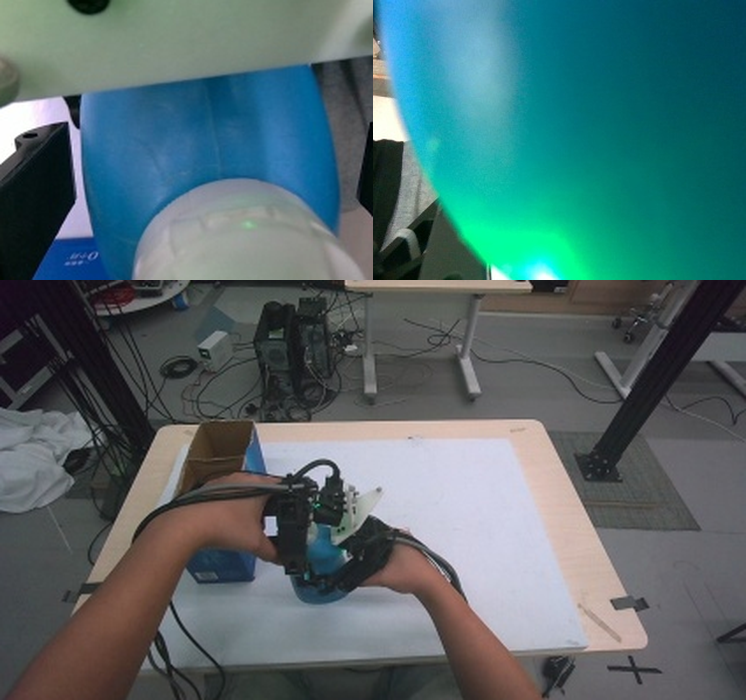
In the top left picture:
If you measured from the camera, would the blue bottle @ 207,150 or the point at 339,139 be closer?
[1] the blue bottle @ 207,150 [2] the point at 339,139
[1]

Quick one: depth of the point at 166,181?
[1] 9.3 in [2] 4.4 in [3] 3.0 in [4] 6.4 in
[3]

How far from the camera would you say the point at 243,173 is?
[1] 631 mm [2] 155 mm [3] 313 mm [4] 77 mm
[4]

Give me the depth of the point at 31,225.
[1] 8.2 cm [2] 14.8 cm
[1]

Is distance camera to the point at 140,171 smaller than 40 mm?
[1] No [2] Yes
[1]

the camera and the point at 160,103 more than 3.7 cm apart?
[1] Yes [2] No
[1]

